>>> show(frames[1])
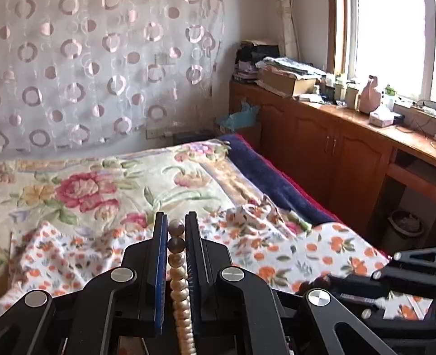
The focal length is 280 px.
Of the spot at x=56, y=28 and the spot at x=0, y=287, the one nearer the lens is the spot at x=0, y=287.
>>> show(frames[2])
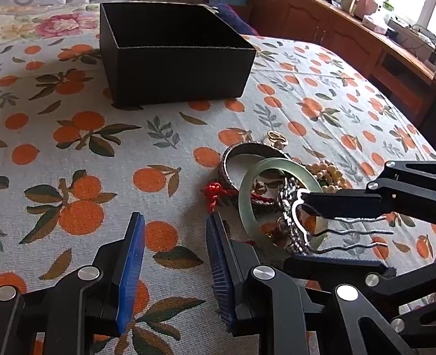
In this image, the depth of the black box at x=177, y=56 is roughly 20.2 cm.
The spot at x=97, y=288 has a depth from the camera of 7.2 cm.
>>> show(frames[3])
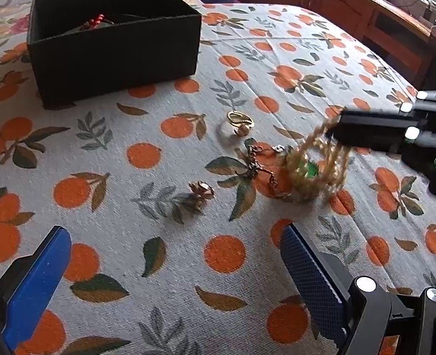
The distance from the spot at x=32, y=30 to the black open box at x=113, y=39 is 6.9 cm.
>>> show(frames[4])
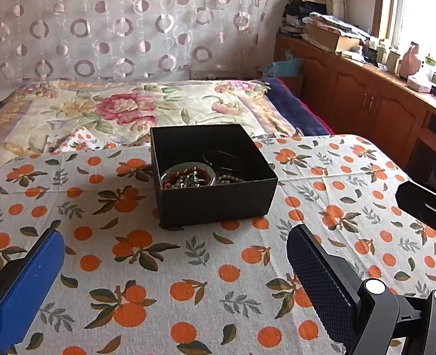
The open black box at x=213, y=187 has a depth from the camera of 27.5 cm.
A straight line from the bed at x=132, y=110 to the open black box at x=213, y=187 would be 95.2 cm long.
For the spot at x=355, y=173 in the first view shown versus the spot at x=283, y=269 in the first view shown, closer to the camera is the spot at x=283, y=269 in the first view shown.
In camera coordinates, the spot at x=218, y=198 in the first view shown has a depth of 110.1 cm.
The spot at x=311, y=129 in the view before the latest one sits 20.9 cm from the camera.
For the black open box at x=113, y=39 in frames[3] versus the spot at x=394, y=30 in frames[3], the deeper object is the spot at x=394, y=30 in frames[3].
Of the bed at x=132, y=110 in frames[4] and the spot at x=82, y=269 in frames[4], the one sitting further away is the bed at x=132, y=110 in frames[4].
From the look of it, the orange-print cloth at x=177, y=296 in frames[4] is 23.4 cm from the camera.
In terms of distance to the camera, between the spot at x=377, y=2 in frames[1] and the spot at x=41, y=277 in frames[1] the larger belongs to the spot at x=377, y=2 in frames[1].
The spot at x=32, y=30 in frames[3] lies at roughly 15.0 cm from the camera.
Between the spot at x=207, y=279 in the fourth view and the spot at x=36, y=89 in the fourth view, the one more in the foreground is the spot at x=207, y=279 in the fourth view.
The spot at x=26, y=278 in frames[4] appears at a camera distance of 7.1 cm.
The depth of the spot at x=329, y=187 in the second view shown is 20.2 cm.
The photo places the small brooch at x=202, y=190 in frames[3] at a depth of 14.6 cm.
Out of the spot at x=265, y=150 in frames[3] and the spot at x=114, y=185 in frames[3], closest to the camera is the spot at x=114, y=185 in frames[3].
